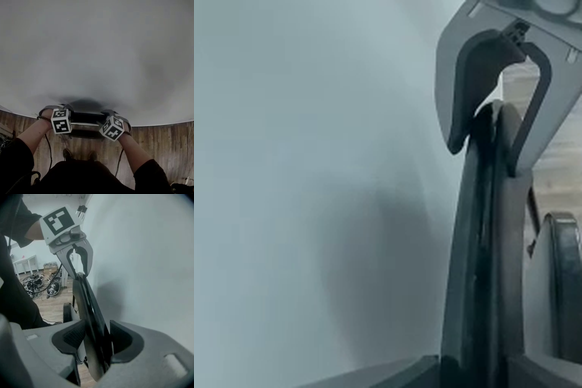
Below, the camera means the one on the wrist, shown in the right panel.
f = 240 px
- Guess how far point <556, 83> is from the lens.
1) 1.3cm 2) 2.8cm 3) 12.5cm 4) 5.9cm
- 3
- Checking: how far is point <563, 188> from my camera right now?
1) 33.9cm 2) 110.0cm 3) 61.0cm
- 2
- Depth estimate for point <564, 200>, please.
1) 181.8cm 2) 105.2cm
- 2
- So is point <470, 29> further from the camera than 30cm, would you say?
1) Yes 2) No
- 2
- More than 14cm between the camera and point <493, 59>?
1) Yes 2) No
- 1
